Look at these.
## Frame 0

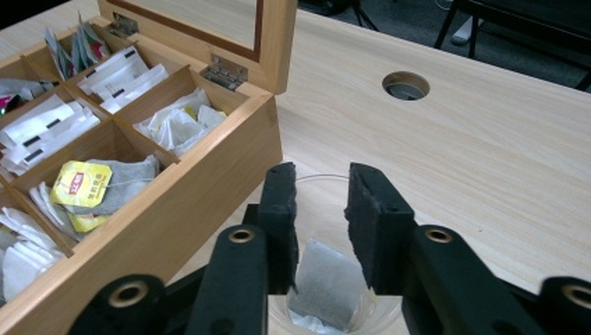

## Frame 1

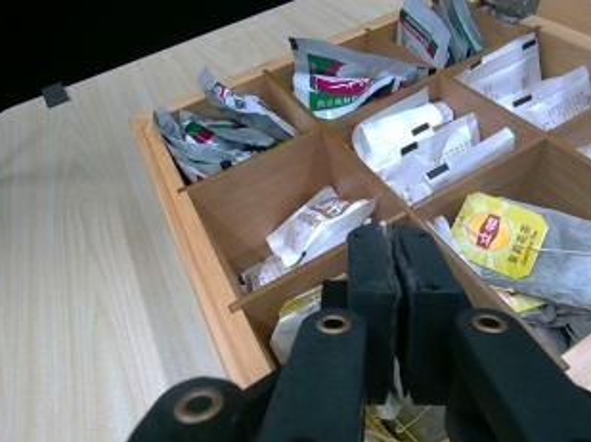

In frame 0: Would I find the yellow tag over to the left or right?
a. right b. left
b
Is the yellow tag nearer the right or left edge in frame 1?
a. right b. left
a
